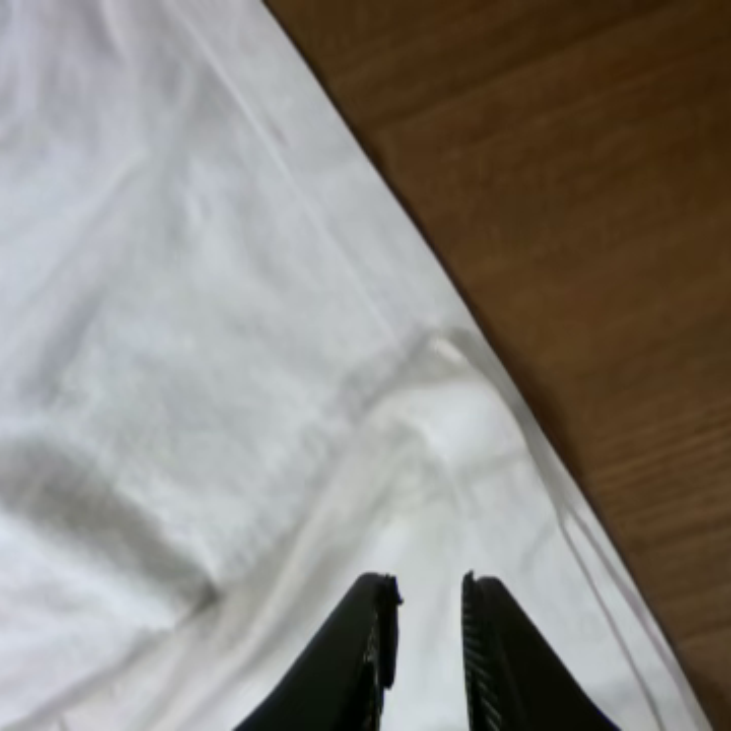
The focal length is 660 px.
Centering the tool tip on the cloth near (157, 413) calls for a sideways translation of 9 cm left.
To be level with the cloth near (157, 413), the gripper must still advance 12 cm.
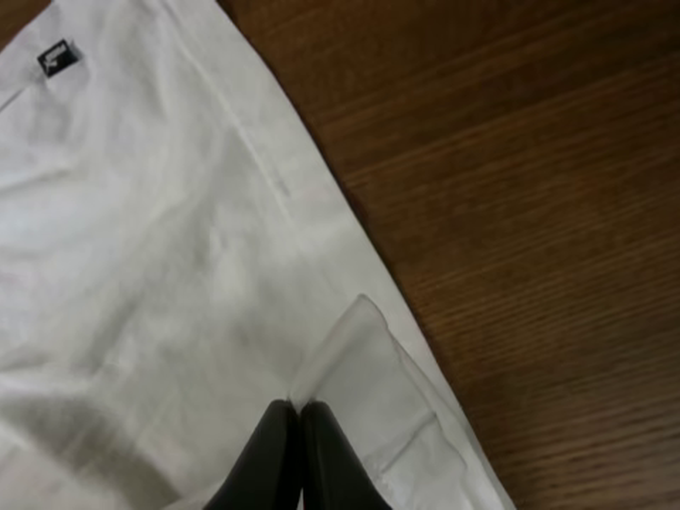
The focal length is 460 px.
Centering the tool tip on the cloth near (112, 261) calls for a sideways translation of 8 cm left.
To be level with the cloth near (112, 261), the gripper must still advance 11 cm.
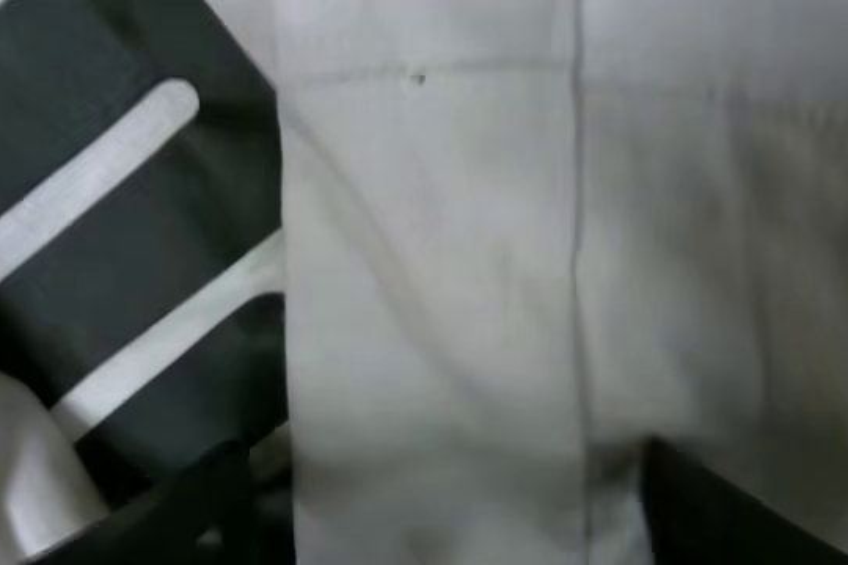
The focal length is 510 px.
Centering the tool tip on the cloth near (616, 187) calls for a sideways translation of 3 cm right.
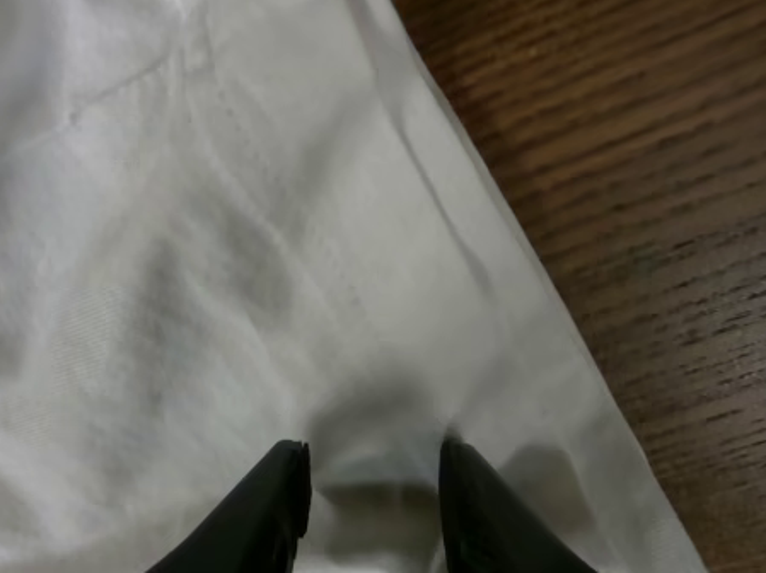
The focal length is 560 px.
Centering the tool tip on the cloth near (183, 256) calls for a sideways translation of 3 cm left.
